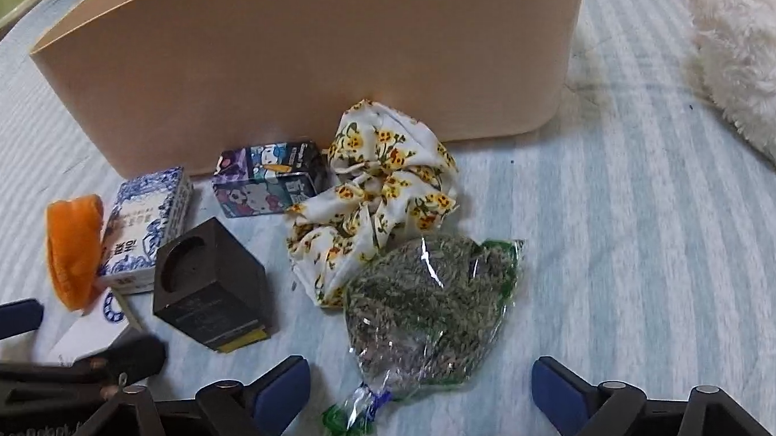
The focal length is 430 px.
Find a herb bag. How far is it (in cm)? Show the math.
Location: (429, 314)
Endpoints: (346, 325), (487, 350)
Apparent size = √((487 − 346)² + (350 − 325)²) = 143 px
Real size ≈ 5.1 cm
Distance = focal length × real size ÷ apparent size = 430 × 5.1 ÷ 143 = 15.3 cm
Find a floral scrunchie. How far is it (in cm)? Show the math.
Location: (378, 201)
Endpoints: (289, 253), (435, 135)
Apparent size = √((435 − 289)² + (253 − 135)²) = 188 px
Real size ≈ 7.8 cm
Distance = focal length × real size ÷ apparent size = 430 × 7.8 ÷ 188 = 17.8 cm
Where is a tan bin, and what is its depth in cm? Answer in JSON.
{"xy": [326, 29], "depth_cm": 14.5}
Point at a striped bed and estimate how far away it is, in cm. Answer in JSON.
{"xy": [630, 264], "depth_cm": 17.5}
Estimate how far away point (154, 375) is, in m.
0.159
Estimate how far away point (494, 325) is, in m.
0.153
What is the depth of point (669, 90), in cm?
23.7
